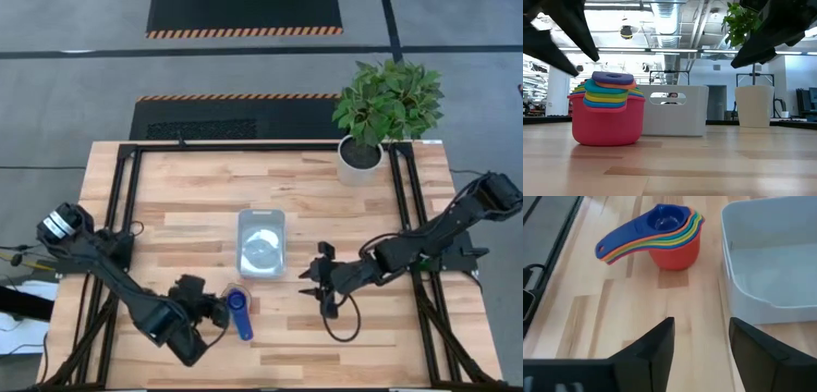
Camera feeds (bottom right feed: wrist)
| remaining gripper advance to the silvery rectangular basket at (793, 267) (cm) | 16.2 |
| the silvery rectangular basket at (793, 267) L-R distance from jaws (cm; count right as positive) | +14.5 |
